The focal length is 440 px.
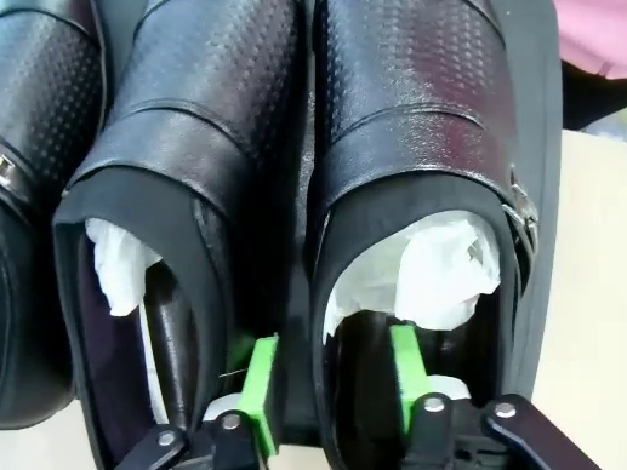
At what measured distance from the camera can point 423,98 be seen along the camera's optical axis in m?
0.131

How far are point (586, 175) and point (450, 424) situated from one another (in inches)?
11.08

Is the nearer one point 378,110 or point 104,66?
point 378,110

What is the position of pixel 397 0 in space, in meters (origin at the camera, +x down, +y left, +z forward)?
(-0.088, -0.031, 0.148)

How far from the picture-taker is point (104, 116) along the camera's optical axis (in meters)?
0.205

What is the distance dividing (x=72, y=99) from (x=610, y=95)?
0.562 metres

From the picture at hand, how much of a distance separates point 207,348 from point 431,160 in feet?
0.271

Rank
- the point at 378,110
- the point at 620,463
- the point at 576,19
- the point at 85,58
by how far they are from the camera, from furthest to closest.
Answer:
the point at 576,19, the point at 620,463, the point at 85,58, the point at 378,110

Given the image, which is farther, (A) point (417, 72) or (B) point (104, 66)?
(B) point (104, 66)

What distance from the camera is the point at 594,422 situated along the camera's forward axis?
25.5 cm

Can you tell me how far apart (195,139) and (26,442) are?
334 millimetres

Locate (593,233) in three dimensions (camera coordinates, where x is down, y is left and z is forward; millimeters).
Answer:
(-1, -206, 280)

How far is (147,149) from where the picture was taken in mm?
121

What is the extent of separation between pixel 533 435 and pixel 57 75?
0.232 metres

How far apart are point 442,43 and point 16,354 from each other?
21.4cm

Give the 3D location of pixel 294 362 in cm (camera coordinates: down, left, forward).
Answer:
(6.4, 1.0, 21.5)

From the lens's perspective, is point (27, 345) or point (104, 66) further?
point (104, 66)

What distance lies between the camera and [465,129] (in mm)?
125

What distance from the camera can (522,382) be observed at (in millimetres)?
207

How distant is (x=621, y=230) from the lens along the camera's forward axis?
27.8 cm

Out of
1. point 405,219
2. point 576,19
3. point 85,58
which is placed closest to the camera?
point 405,219

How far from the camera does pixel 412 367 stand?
0.112 metres

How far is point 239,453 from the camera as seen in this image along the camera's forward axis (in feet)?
0.283
